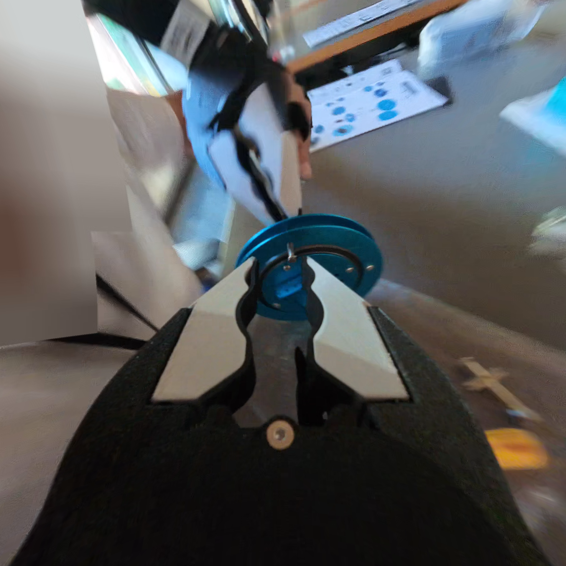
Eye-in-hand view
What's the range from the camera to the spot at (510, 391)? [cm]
It's roughly 16.2 cm from the lens.
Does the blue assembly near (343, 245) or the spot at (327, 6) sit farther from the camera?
The spot at (327, 6).
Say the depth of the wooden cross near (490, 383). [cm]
The camera is 16.4 cm from the wooden cross near (490, 383).
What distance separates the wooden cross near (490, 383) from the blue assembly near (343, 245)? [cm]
Roughly 14.0 cm.
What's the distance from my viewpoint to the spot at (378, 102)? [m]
Depth: 0.469 m.
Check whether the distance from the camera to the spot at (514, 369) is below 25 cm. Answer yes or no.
yes
